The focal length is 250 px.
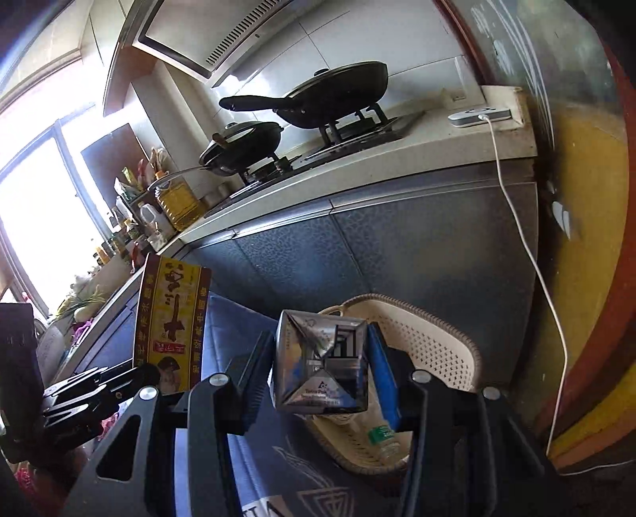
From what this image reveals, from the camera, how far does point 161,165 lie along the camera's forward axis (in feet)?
3.50

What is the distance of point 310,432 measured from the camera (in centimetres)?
28.7

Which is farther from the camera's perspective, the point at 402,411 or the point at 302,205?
the point at 302,205

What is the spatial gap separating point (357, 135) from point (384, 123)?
84mm

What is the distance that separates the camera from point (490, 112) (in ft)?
0.70

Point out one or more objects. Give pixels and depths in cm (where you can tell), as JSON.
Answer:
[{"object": "white charging cable", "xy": [523, 239]}, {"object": "white drink carton", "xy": [320, 362], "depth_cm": 10.3}, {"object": "plastic bottle", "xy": [384, 437], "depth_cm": 29.5}, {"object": "beige perforated basket", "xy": [433, 346], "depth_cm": 34.8}]

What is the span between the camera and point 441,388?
0.07 m

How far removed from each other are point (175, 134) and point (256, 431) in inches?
56.91

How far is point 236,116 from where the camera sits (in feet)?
3.22

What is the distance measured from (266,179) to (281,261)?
23.2 centimetres

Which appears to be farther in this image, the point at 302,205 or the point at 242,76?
the point at 242,76

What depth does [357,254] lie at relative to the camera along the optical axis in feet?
1.60

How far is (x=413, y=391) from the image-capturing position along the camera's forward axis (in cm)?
7.2

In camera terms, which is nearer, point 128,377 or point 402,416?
point 402,416

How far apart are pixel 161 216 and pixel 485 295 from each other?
1359 mm

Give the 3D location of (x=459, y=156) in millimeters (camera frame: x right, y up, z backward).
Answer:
(178, 146, -249)

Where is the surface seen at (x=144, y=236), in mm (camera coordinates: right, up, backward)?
(-937, 185, -1041)

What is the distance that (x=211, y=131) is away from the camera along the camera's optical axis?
1047 mm
